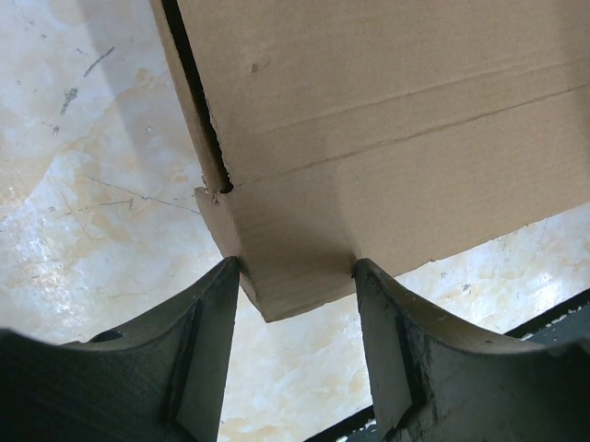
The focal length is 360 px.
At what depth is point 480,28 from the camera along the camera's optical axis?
0.15 metres

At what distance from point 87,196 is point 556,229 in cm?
34.9

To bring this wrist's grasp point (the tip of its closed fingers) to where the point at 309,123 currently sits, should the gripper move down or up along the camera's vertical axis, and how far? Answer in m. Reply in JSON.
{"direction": "up", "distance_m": 0.055}

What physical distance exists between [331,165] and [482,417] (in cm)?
10.0

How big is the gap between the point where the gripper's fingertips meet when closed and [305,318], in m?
0.10

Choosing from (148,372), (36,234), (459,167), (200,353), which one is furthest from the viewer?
(36,234)

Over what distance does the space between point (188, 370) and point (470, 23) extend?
0.16 meters

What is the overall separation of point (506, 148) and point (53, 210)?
218 mm

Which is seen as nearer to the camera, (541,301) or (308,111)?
(308,111)

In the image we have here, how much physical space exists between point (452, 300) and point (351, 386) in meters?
0.10

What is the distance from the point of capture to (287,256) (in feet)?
0.47

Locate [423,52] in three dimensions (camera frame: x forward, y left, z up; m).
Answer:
(0.141, -0.049, 0.067)

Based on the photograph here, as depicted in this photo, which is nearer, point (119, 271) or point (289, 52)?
point (289, 52)

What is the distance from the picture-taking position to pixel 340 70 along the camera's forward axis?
13.3cm

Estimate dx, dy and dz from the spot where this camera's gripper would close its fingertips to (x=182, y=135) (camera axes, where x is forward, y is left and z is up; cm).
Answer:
(3.9, 6.2, 6.4)

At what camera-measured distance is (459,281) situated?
0.28 meters

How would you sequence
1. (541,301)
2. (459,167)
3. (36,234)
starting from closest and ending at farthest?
(459,167) → (36,234) → (541,301)

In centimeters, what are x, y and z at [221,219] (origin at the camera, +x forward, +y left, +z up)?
(15.2, 3.3, 0.1)

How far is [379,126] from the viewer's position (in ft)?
0.46

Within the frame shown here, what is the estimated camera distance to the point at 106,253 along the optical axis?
0.19m

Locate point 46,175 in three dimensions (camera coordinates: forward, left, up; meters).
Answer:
(0.172, 0.122, 0.022)

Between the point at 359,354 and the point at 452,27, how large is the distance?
0.22m

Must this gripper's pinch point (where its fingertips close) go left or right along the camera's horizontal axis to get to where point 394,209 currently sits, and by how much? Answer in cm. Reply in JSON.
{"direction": "right", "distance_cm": 3.8}

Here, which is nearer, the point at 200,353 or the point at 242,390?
the point at 200,353

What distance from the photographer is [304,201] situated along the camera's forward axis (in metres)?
0.14

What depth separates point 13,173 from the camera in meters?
0.17

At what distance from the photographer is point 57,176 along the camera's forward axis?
0.17m
